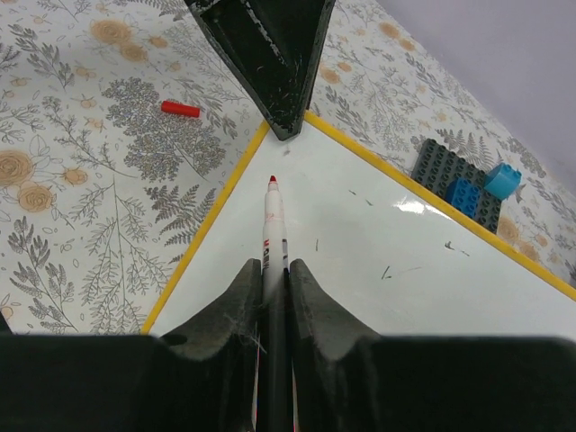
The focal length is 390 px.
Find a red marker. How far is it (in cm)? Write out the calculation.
Position in the image: (171, 107)
Endpoints: (161, 105), (199, 112)
Size in the image = √((199 − 161)² + (112 − 105)²) = 39 px
Physical size ≈ 4.2 cm
Distance = focal length × physical size / size in the image = 390 × 4.2 / 39 = 42.0 cm
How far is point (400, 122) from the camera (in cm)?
55.3
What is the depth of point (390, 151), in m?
0.517
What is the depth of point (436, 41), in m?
0.667
